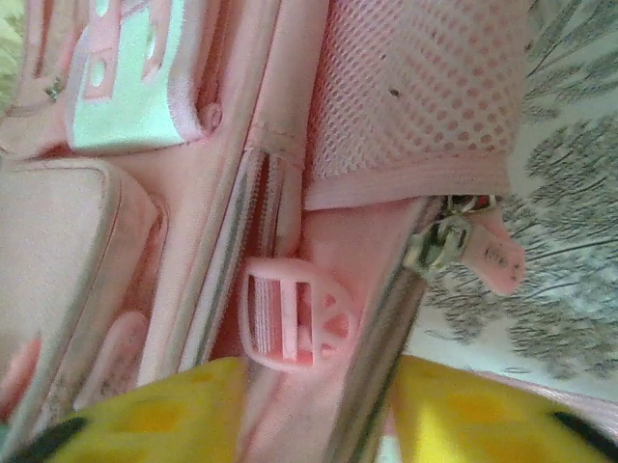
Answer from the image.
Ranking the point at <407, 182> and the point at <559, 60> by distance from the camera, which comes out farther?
point at <559, 60>
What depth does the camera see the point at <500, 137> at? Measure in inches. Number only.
3.0
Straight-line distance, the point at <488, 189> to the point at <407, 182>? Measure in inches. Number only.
0.6
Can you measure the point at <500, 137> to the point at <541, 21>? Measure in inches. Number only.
3.4
